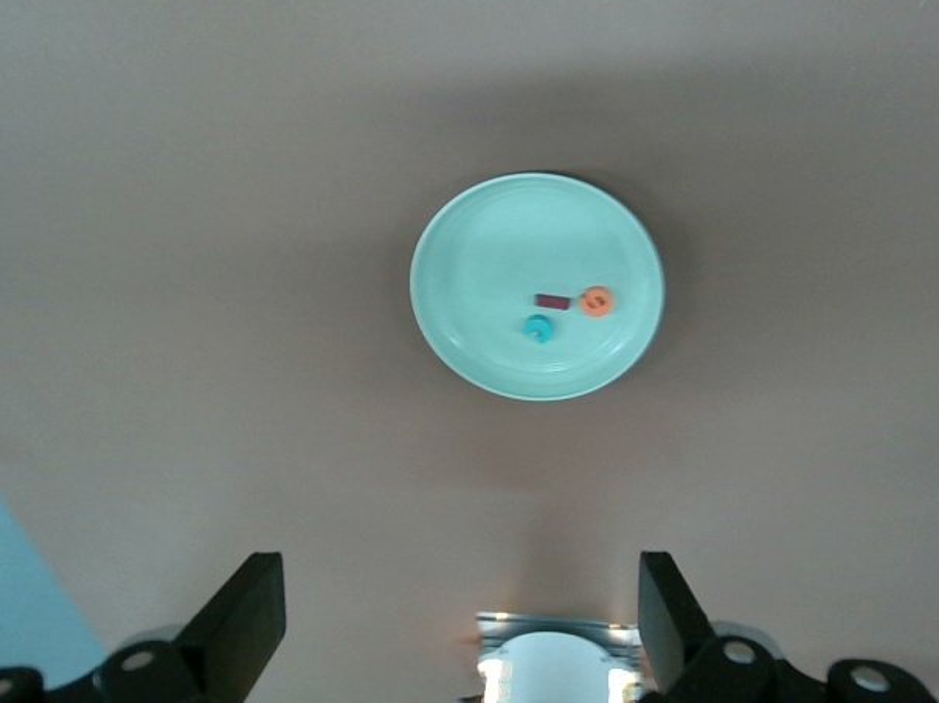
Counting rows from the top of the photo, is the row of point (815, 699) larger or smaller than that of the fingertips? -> Larger.
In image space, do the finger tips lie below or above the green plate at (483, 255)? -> Below.
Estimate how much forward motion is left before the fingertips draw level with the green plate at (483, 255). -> 33.2 centimetres.
